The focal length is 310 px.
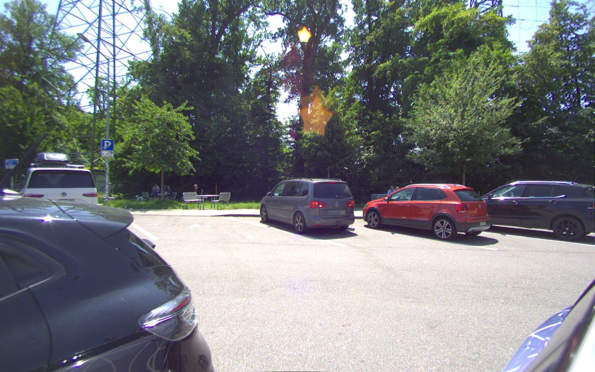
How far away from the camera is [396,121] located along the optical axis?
24.5 meters

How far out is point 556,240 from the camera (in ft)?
26.7

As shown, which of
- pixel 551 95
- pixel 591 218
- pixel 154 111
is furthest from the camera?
pixel 551 95

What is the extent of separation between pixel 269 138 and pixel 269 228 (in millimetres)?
18646

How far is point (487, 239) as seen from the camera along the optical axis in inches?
324

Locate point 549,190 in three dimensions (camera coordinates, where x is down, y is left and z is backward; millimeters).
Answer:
(214, -7369, -8839)

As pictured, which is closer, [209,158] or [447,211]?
[447,211]

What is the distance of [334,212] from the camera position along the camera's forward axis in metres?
8.92

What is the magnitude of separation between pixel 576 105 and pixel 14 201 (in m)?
31.0

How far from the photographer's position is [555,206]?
8609 millimetres

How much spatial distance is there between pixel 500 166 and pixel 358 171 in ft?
32.3

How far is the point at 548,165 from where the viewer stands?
18869 millimetres

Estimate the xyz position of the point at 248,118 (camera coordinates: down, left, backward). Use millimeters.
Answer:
(-5457, 4000, -27500)

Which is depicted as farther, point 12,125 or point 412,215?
point 12,125

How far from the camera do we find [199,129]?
31.3 meters

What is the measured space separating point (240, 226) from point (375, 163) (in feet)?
56.1

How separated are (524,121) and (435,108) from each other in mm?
7759

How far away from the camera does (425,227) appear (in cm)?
874

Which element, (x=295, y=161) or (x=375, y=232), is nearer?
(x=375, y=232)

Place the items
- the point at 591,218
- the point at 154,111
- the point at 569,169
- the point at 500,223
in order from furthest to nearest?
the point at 569,169
the point at 154,111
the point at 500,223
the point at 591,218

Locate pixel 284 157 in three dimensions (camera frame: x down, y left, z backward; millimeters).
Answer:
(-2161, 790, -27025)

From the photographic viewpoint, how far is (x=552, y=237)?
337 inches

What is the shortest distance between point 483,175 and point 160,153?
2076cm
